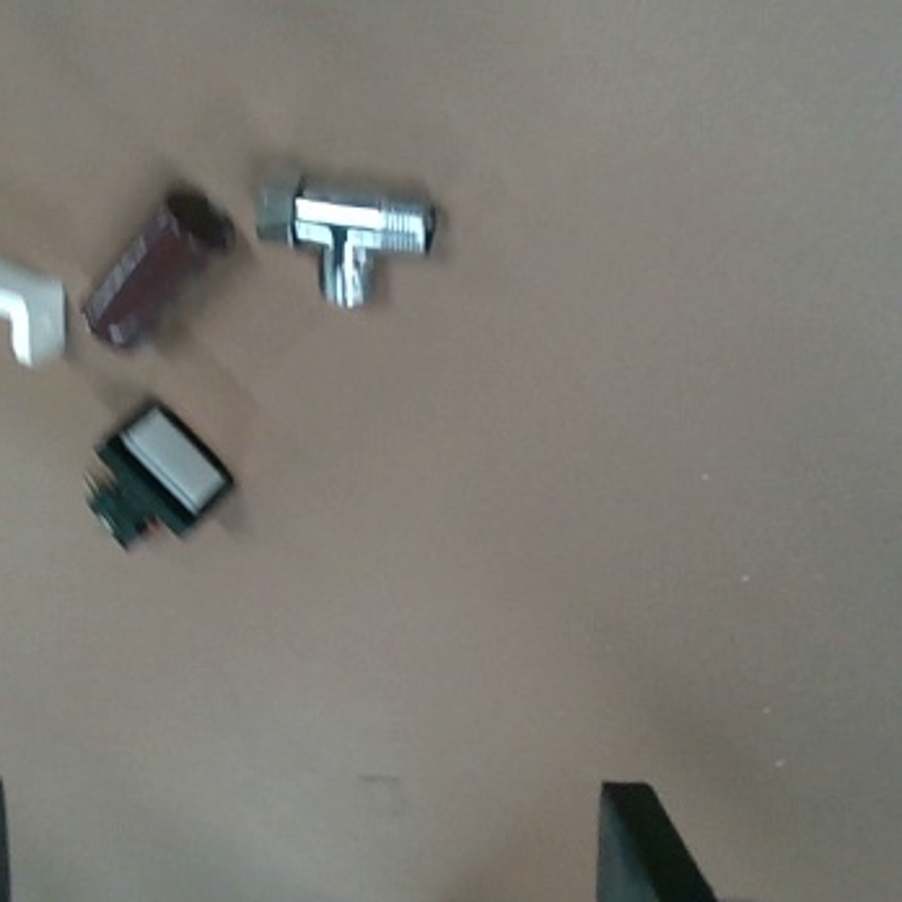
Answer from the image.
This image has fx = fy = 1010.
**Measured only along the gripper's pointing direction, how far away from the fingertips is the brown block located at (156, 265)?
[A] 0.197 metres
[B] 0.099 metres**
A

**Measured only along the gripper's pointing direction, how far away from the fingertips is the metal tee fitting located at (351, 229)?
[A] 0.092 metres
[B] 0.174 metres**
B

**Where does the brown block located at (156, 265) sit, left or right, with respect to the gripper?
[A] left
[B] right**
A

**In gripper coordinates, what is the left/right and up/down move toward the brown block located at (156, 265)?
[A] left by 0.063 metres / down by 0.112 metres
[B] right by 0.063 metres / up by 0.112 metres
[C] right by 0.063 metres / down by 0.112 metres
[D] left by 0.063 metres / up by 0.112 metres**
D

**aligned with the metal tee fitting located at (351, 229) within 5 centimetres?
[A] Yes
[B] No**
B

